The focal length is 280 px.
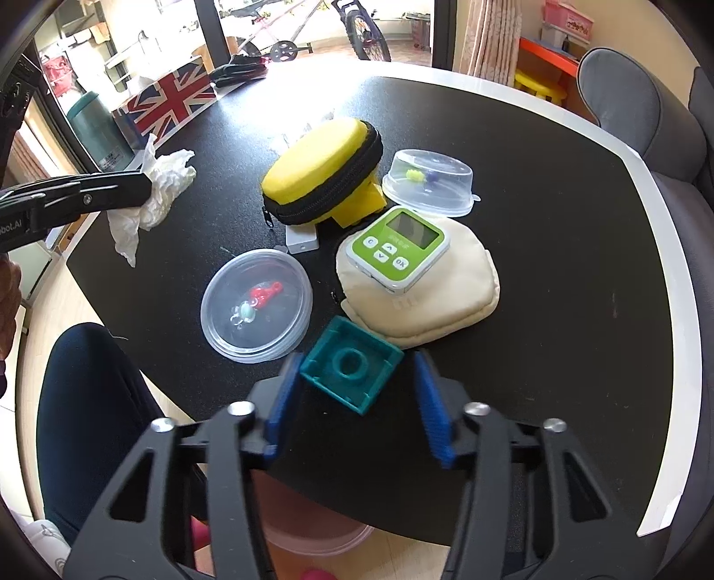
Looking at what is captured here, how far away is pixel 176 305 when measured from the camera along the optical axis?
15.6 cm

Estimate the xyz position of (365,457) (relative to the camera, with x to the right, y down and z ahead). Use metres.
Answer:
(0.004, 0.077, 0.109)

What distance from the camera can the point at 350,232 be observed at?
0.169 meters

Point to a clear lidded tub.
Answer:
(256, 304)

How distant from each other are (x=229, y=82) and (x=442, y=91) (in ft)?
1.284

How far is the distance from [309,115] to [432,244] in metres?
0.229

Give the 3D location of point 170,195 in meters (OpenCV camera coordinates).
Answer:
(-0.106, -0.053, 0.123)

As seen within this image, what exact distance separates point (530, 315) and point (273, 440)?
14.2 cm

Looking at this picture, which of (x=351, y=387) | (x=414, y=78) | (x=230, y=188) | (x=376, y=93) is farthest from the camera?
(x=414, y=78)

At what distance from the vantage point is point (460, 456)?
62 mm

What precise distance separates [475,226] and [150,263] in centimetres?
24.9

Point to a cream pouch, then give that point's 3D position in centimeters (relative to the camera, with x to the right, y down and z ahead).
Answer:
[424,307], at (3.1, 0.8, 12.3)

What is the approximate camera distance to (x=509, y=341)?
128 millimetres

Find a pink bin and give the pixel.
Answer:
[312,536]

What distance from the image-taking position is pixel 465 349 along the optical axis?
0.130 m

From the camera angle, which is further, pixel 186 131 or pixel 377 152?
pixel 186 131

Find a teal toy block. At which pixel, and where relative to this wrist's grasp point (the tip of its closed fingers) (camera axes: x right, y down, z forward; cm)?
[352, 367], offset (-0.3, -0.3, -1.4)

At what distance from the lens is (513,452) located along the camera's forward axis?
0.205 ft

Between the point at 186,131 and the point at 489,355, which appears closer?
the point at 489,355

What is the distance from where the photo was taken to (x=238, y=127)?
268mm

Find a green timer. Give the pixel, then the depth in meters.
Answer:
(399, 249), 0.134 meters

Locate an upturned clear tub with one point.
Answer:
(430, 180)

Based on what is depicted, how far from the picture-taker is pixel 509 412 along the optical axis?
111mm
